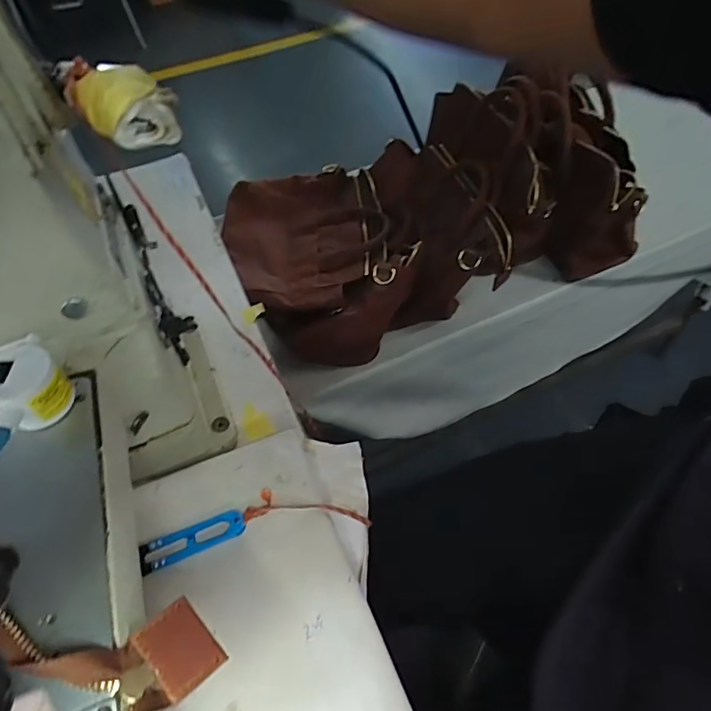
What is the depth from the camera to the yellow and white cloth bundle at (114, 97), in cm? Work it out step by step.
Opposite edges: (69, 65), (181, 139)
True size across the line of sight ~ 6.7 cm
Size in the image = sqrt((181 - 69)**2 + (139 - 65)**2) = 134 px
Focal length ~ 520 px
Distance = focal length * true size / size in the image = 520 * 6.7 / 134 = 26.0 cm
